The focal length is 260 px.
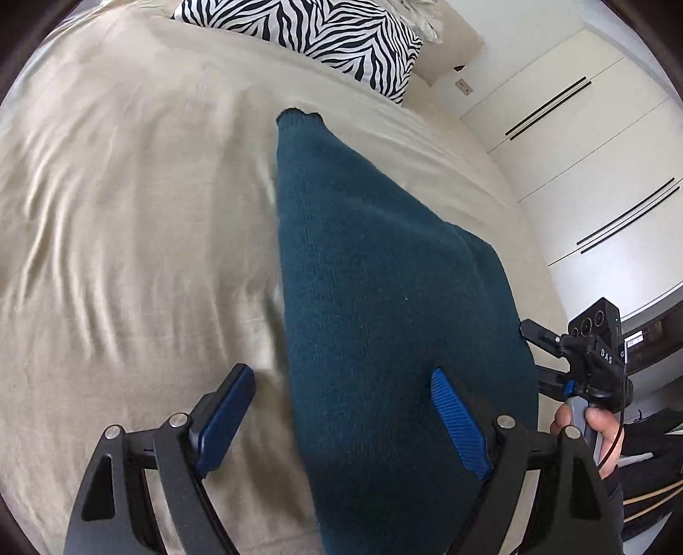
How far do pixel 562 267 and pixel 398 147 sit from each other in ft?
5.257

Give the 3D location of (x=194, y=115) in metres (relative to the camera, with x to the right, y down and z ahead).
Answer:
(-0.105, -0.129, 0.135)

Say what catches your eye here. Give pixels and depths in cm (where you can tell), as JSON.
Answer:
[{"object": "beige bed sheet", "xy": [127, 213], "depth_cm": 9.3}, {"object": "folded teal knit sweater", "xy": [376, 299], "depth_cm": 13.1}, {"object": "zebra-striped pillow", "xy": [320, 33]}]

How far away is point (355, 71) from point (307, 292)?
58.9 cm

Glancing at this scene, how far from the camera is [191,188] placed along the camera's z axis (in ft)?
0.389

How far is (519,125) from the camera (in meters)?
1.356

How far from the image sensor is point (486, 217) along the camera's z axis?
0.389 metres

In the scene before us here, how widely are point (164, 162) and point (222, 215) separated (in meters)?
0.052

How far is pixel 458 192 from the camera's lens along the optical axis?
351mm

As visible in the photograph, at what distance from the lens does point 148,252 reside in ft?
0.325

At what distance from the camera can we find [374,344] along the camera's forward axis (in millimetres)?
121

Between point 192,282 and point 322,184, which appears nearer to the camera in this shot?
point 192,282

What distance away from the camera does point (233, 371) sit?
99 millimetres

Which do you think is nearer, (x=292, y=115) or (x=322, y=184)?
(x=322, y=184)

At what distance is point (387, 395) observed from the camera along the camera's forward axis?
0.114 m

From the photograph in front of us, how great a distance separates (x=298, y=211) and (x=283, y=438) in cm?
11.9

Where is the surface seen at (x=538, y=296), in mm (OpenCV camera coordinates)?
(403, 7, 421)
